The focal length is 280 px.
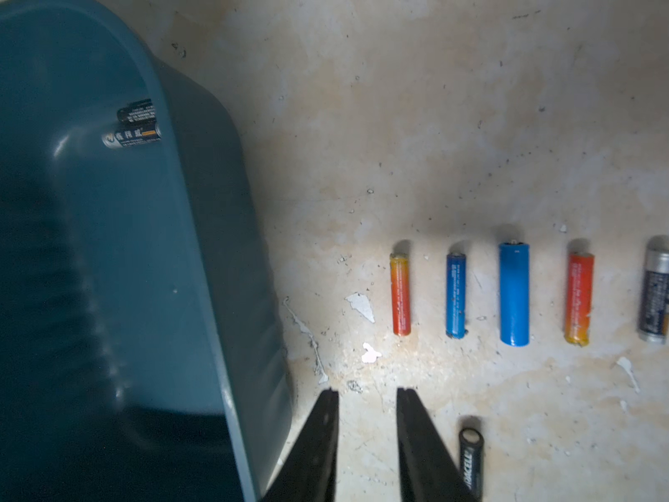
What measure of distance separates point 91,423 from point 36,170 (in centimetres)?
16.0

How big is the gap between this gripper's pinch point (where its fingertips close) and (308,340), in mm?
87

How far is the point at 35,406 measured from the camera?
7.19 inches

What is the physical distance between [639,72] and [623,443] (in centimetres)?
17.8

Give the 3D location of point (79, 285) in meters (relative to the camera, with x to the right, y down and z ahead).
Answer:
(-0.175, 0.022, 0.207)

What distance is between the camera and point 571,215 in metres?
0.13

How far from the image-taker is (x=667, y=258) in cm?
11.9

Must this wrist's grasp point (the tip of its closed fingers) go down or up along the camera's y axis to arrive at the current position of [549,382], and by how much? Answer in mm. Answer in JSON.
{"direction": "down", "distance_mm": 19}

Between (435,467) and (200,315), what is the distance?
172mm

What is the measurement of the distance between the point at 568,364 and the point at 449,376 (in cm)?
6.2

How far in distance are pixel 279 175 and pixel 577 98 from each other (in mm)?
156

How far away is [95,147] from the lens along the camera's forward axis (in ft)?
0.63

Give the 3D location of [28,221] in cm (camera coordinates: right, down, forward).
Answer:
(-19.0, -1.8, 19.0)

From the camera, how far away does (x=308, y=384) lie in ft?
0.61

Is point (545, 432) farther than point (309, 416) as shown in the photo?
Yes

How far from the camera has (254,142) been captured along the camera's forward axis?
6.59 inches

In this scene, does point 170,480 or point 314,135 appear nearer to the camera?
point 314,135

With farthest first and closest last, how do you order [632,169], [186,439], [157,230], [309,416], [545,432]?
[186,439] → [157,230] → [545,432] → [632,169] → [309,416]

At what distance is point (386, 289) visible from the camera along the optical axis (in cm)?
16.2

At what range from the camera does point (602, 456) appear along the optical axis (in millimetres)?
148

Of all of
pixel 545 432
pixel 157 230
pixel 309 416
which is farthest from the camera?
pixel 157 230

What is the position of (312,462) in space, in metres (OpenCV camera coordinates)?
(-0.005, 0.045, 0.065)

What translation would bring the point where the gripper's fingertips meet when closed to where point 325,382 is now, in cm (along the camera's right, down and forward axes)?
(-1.3, 2.9, 8.6)

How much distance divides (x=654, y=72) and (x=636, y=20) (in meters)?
0.02

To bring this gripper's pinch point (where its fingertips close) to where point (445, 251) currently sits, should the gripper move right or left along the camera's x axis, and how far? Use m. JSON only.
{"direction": "right", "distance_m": 0.054}

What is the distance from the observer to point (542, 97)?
12.8 cm
